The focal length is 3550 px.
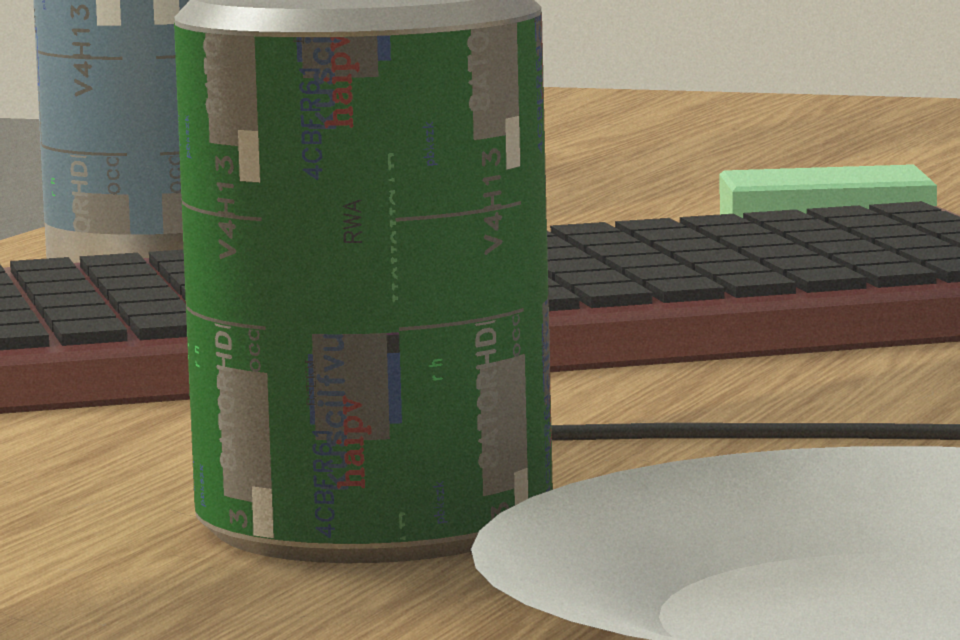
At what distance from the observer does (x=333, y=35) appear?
0.679 m

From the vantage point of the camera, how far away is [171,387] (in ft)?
2.812

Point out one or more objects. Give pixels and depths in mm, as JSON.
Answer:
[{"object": "can", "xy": [364, 271], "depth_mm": 687}]

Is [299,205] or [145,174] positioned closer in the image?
[299,205]

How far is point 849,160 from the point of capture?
1.225 m

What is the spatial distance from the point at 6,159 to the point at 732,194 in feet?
15.395

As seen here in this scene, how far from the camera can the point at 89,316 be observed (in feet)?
2.886

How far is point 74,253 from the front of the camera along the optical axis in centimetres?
102.5

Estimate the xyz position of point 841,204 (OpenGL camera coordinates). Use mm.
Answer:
(106, 34, -1044)

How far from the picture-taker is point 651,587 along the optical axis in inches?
25.86

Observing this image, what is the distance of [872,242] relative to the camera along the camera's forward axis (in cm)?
96.5

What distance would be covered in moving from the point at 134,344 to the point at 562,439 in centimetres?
11.7

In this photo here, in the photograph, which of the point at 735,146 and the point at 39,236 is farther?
the point at 735,146

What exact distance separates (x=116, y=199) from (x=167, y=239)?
1.8cm

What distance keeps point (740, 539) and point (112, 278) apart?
0.965ft

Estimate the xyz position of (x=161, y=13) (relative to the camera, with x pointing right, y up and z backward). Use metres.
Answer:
(-0.090, 0.087, -1.003)

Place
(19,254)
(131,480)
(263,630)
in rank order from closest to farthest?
(263,630) < (131,480) < (19,254)

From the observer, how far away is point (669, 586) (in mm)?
661
